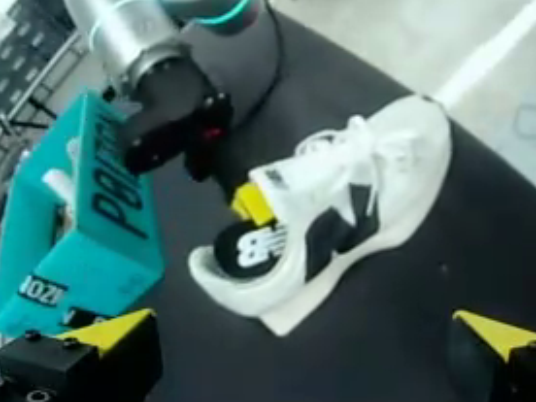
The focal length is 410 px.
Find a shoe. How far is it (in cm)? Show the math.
Location: (350, 199)
Endpoints: (212, 297), (446, 116)
Span in pixels = √((446 − 212)² + (297 − 116)²) = 296 px
Real span ≈ 28.0 cm
Distance from the camera = focal length × real span ÷ span in pixels = 410 × 28.0 ÷ 296 = 38.8 cm
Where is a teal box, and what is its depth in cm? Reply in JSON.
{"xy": [103, 263], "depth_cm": 48.1}
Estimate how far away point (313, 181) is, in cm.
35.1
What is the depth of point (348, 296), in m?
0.387
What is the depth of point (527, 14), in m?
1.422
